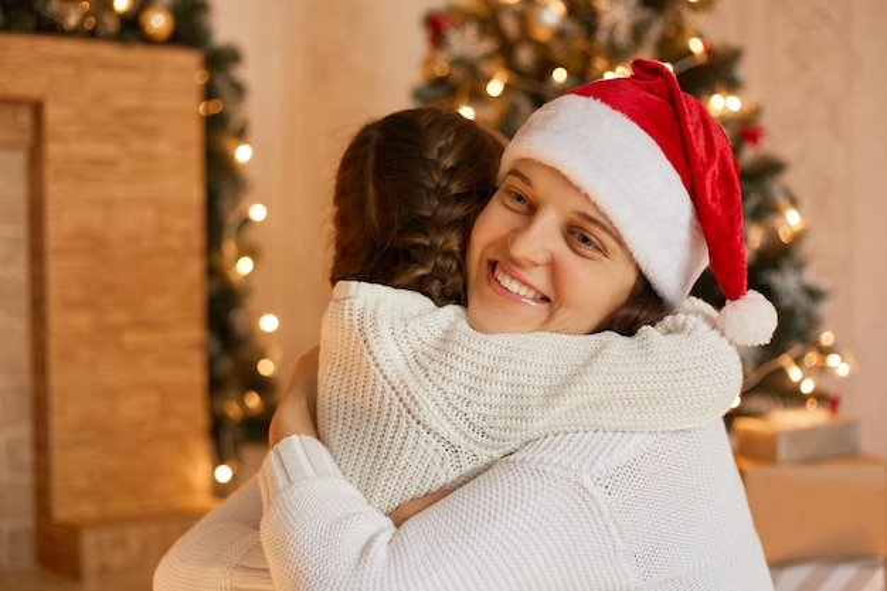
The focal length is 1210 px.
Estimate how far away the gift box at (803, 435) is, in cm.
343.0
